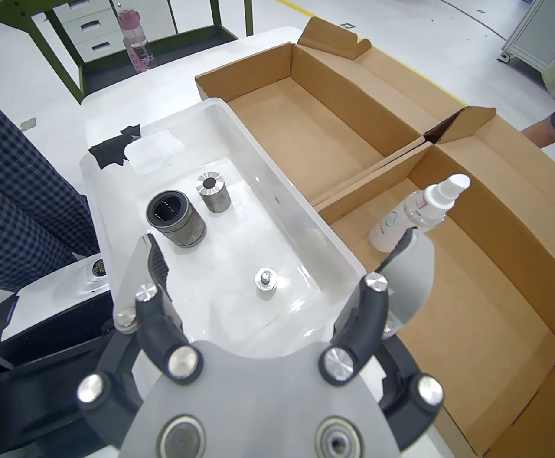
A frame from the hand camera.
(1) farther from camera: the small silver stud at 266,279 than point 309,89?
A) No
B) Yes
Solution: A
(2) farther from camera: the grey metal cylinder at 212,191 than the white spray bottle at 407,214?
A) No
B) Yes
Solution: B
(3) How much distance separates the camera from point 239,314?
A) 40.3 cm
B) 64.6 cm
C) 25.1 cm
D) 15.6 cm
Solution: C
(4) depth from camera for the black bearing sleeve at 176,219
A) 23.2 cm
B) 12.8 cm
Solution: A
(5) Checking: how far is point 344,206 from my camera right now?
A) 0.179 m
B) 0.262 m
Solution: B
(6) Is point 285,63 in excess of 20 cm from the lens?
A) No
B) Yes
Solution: B
